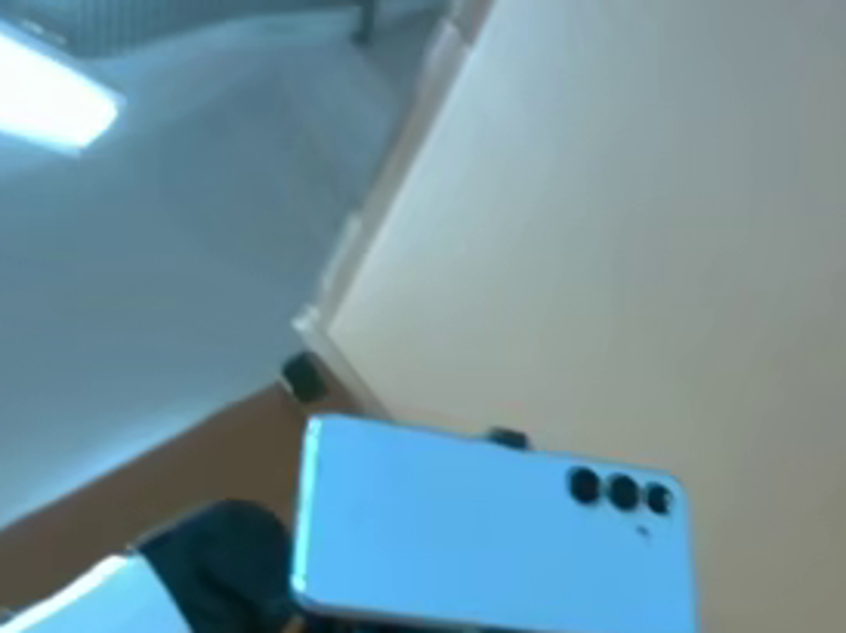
- What's the grasp width for the phone?
- 64 millimetres
- Compute the real length of the phone.
- 147 millimetres
